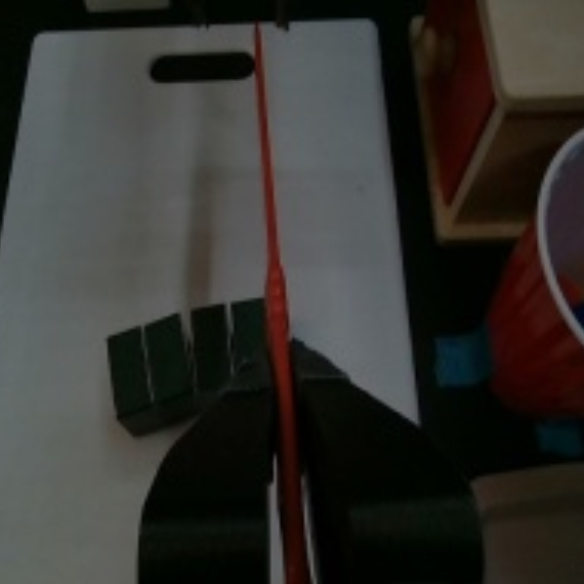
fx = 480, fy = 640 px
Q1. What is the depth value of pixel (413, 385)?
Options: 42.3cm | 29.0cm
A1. 29.0cm

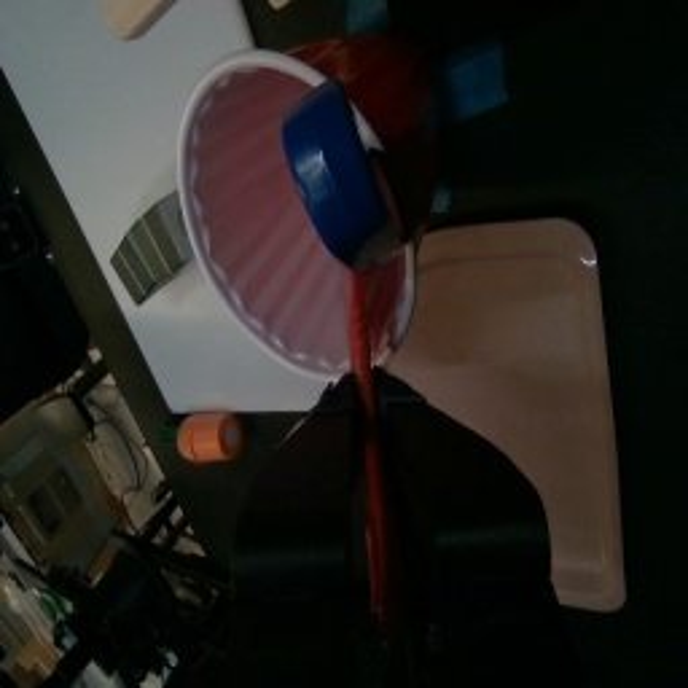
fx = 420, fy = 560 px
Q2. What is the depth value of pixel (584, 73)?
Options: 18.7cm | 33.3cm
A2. 18.7cm

